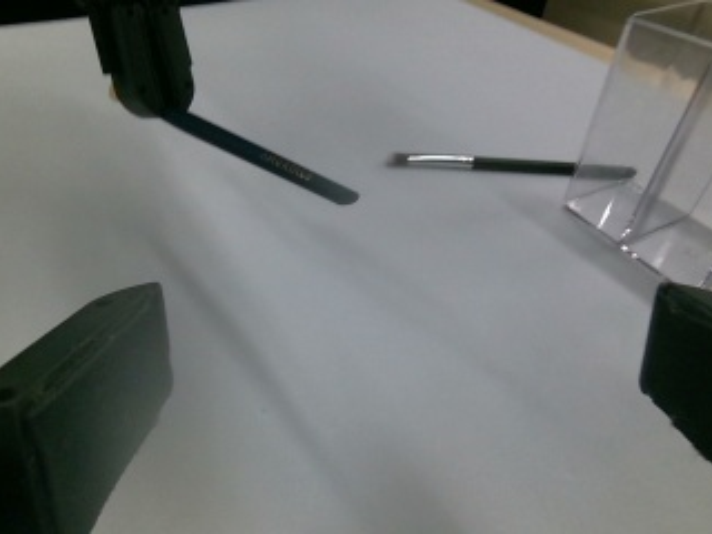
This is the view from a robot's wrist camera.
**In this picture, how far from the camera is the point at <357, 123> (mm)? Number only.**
342

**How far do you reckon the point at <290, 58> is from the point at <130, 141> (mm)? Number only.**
172

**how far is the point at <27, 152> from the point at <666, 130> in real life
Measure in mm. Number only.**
359

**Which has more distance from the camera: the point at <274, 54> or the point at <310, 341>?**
point at <274, 54>

